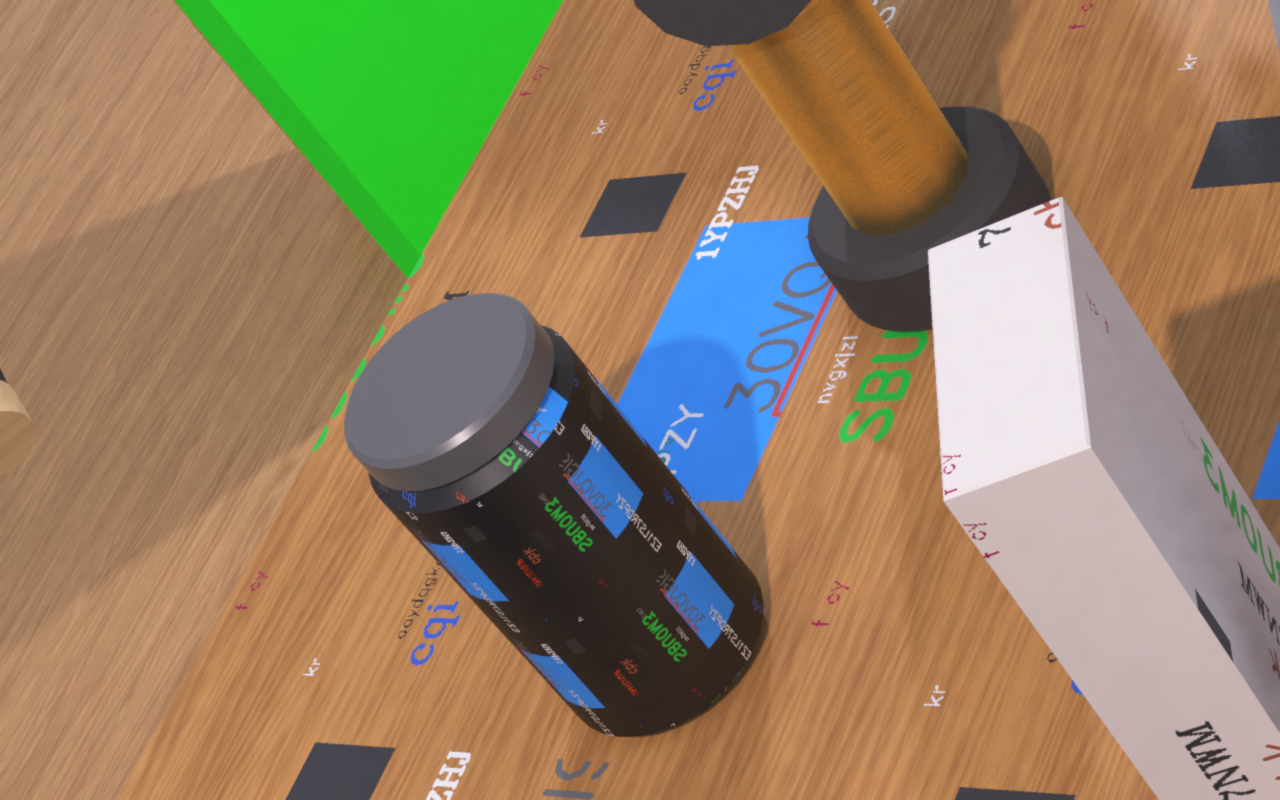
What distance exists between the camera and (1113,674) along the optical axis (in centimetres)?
72.9

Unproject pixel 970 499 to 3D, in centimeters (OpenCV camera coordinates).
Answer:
(7.8, 2.4, 68.6)

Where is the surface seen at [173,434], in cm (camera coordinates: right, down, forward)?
(-40.4, 3.0, 251.4)

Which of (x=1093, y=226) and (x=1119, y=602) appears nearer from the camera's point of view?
(x=1119, y=602)

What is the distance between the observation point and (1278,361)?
914 millimetres

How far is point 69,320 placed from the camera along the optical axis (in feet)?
8.986

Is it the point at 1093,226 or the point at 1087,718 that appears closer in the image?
the point at 1087,718

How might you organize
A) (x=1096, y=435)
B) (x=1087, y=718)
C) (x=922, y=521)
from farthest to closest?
(x=922, y=521) > (x=1087, y=718) > (x=1096, y=435)

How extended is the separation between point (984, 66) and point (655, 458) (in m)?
0.260

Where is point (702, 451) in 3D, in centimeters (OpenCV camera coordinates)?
(2.2, 1.8, 103.3)

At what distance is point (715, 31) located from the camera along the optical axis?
0.927m

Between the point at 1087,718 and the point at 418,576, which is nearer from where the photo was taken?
the point at 1087,718

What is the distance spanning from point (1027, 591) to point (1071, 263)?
0.082m

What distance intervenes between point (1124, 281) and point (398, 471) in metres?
0.266

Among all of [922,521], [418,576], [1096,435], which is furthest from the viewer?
[418,576]

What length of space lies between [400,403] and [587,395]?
0.057 m

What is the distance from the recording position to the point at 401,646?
3.443ft

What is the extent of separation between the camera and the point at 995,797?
858 mm

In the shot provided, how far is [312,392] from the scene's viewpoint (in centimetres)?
244.4

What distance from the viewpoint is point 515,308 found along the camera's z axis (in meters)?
0.886

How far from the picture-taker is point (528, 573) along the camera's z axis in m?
0.890

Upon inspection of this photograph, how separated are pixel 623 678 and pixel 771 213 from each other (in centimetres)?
24.7

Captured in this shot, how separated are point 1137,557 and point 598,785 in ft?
0.974
